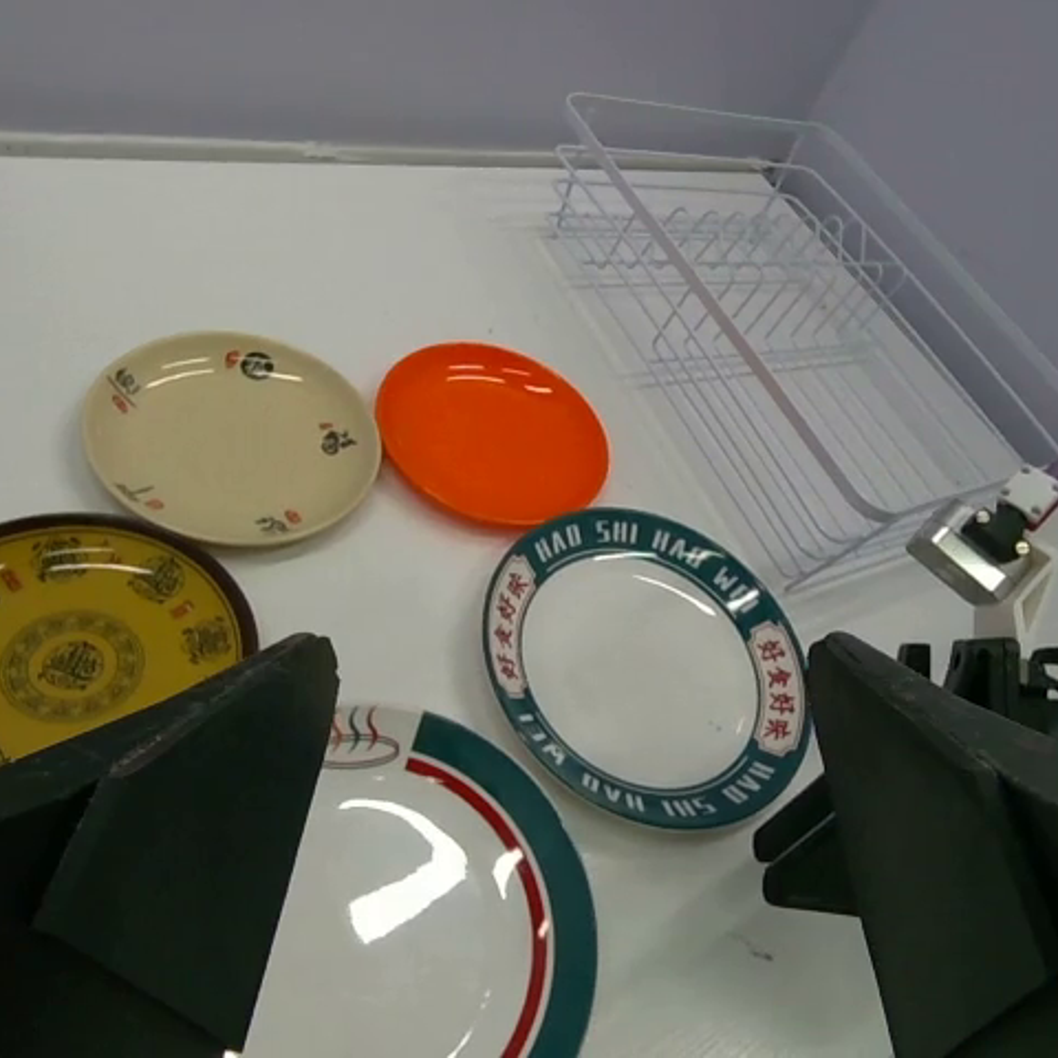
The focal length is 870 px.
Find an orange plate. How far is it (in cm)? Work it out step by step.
Pixel: (488, 430)
Edges: (383, 381), (598, 488)
Span in the image = √((598 − 383)² + (488 − 381)²) = 240 px
True span ≈ 15.1 cm
Depth = focal length × true span / span in the image = 870 × 15.1 / 240 = 54.7 cm
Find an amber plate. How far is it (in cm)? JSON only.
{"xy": [47, 627], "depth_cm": 38.2}
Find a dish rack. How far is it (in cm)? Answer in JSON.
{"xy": [781, 298], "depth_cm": 80.7}
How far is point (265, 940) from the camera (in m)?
0.119
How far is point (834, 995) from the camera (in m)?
0.426
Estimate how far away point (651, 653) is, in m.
0.505
